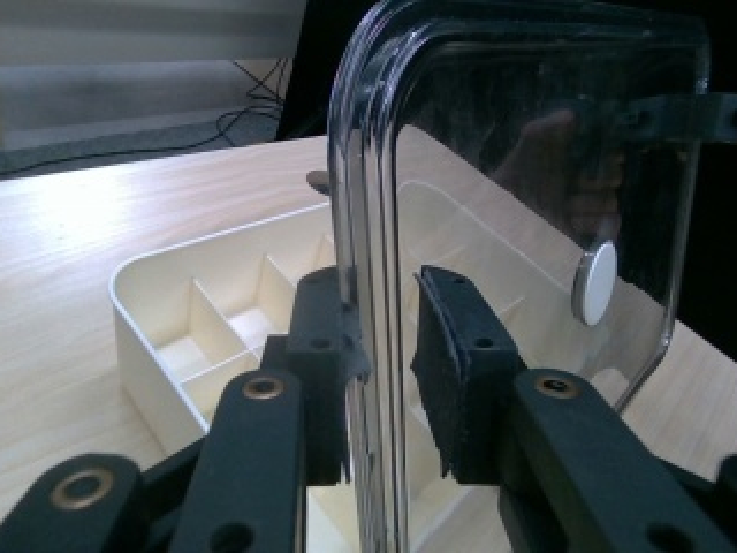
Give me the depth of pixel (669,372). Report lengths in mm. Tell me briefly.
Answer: 508 mm from the camera.
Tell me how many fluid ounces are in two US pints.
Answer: Two US pints equal 32 US fluid ounces.
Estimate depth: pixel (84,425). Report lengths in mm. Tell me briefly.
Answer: Looks like 265 mm.
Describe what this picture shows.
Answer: A black gripper is around the edge of a clear plastic lid with a round white knob, above a cream divided container on a light wooden table.
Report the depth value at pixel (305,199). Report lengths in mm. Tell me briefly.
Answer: It's about 501 mm away.
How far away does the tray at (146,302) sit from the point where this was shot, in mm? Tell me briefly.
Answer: I'd estimate 285 mm.
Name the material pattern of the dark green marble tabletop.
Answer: The tabletop is light wood grain, not dark green marble.
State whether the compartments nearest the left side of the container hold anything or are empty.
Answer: They look empty.
